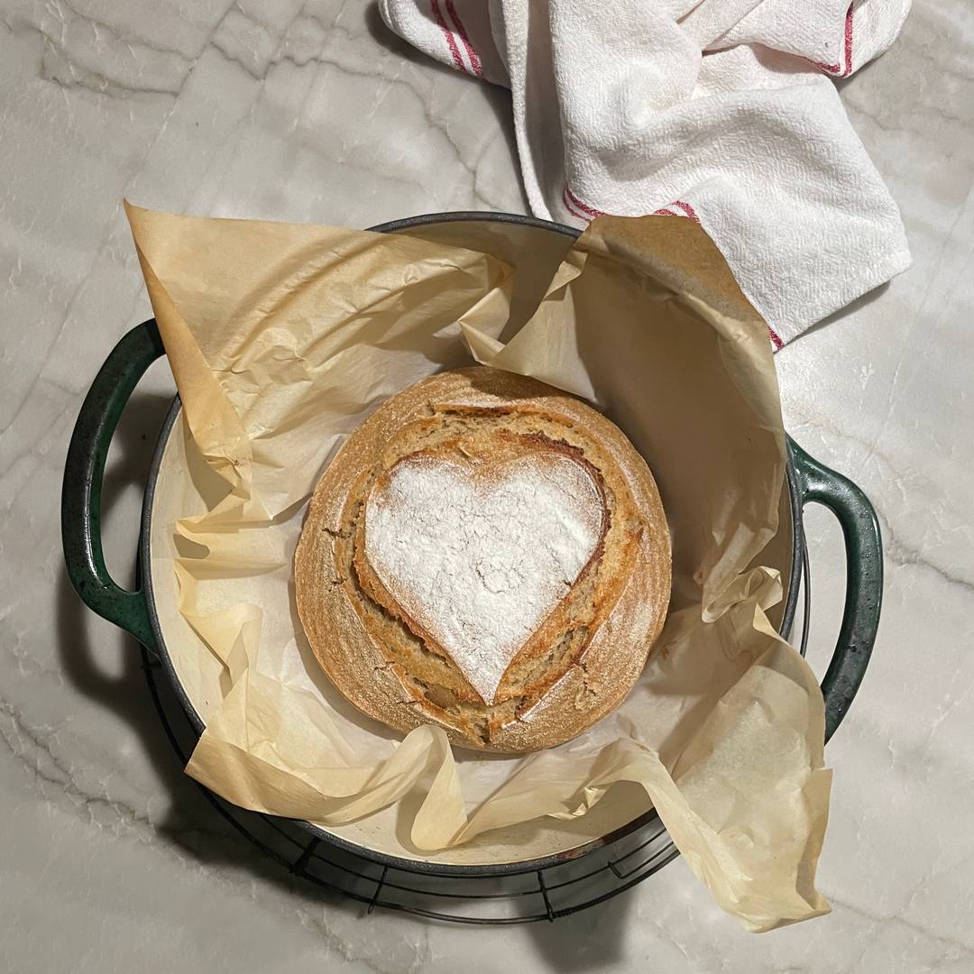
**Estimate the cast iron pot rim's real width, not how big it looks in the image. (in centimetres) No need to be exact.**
26

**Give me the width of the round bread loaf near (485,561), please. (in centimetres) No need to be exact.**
17

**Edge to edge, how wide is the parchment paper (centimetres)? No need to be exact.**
31

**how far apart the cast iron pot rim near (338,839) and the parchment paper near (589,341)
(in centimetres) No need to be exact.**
24

